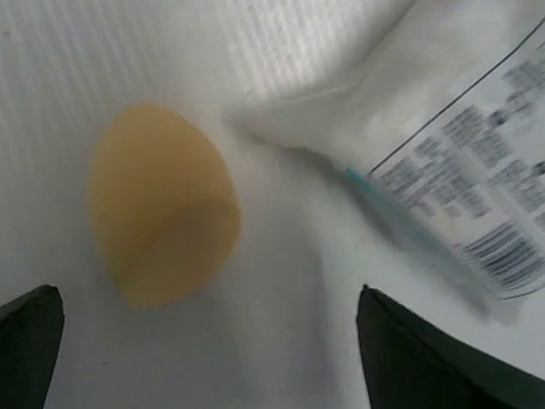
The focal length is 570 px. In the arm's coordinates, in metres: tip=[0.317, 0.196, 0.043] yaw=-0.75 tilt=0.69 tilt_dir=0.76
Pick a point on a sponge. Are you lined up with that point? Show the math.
Sponge: at (163, 203)
Going straight down, the gripper lands at: (207, 270)
Gap right in the picture ≈ -0.014 m
Gap up in the picture ≈ 0.021 m
Picture right, in the arm's axes = (cos(yaw), sin(yaw)) = (cos(-0.75), sin(-0.75)) = (0.732, -0.682)
Picture up, in the arm's axes = (-sin(yaw), cos(yaw)) = (0.682, 0.732)
Move = gap right × picture right + gap up × picture up = -0.014 × (0.732, -0.682) + 0.021 × (0.682, 0.732) = (0.004, 0.025) m
Goal = tip + move = (0.317, 0.196) + (0.004, 0.025) = (0.321, 0.221) m
Distance to move = √(0.004² + 0.025²) = 0.025 m
Lined up (within 0.02 m)? 0.025 ≥ 0.02, so no
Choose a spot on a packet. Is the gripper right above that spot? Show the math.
Packet: at (519, 127)
Going straight down, the gripper lands at: (207, 270)
Gap right in the picture ≈ 0.068 m
Gap up in the picture ≈ 0.046 m
Picture right, in the arm's axes = (cos(yaw), sin(yaw)) = (cos(-0.75), sin(-0.75)) = (0.732, -0.682)
Picture up, in the arm's axes = (-sin(yaw), cos(yaw)) = (0.682, 0.732)
Move = gap right × picture right + gap up × picture up = 0.068 × (0.732, -0.682) + 0.046 × (0.682, 0.732) = (0.081, -0.013) m
Goal = tip + move = (0.317, 0.196) + (0.081, -0.013) = (0.398, 0.183) m
Distance to move = √(0.081² + (-0.013)²) = 0.082 m
Lined up (within 0.02 m)? 0.082 ≥ 0.02, so no
